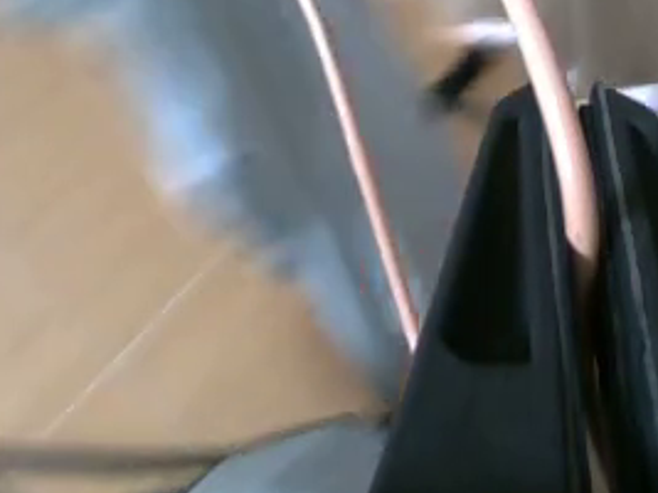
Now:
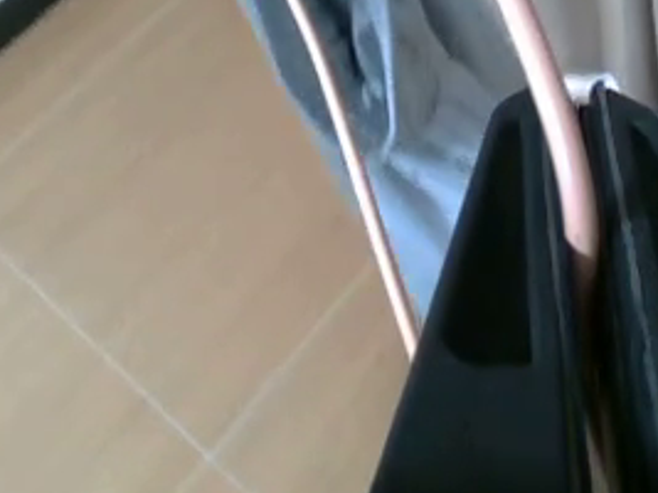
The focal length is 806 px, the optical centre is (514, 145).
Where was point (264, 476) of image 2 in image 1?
[163, 388]
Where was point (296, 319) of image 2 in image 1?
[204, 241]
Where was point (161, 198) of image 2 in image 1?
[74, 121]
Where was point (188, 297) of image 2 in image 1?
[96, 217]
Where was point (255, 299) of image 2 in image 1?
[163, 221]
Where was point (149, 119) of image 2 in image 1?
[65, 44]
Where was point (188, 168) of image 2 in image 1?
[103, 94]
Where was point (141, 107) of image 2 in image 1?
[58, 32]
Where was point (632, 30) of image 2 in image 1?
out of view
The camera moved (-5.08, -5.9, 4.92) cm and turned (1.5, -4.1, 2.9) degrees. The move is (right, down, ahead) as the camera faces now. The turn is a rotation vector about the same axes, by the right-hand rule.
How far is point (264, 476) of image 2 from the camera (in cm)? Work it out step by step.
In image 1: (163, 388)
Lens distortion: small
With the camera's turn undone = (163, 388) rotated by (-1.5, 4.1, -2.9) degrees = (240, 420)
Parallax in y = 420 - 476 = -56 px
Pixels from centre = 420 - 145 = 275 px
Depth = (focal length * move down - pixels from centre * move ahead) / parallax = (806 * (-5.9) - 275 * 4.92) / (-56) = (-4755.4 - 1353) / (-56) = -6108.4 / (-56) = 109.1 cm
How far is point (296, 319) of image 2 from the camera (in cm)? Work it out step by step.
In image 1: (204, 241)
Lens distortion: small
With the camera's turn undone = (204, 241) rotated by (-1.5, 4.1, -2.9) degrees = (273, 274)
Parallax in y = 274 - 319 = -45 px
Pixels from centre = 274 - 145 = 129 px
Depth = (focal length * move down - pixels from centre * move ahead) / parallax = (806 * (-5.9) - 129 * 4.92) / (-45) = (-4755.4 - 634.68) / (-45) = -5390.08 / (-45) = 119.8 cm
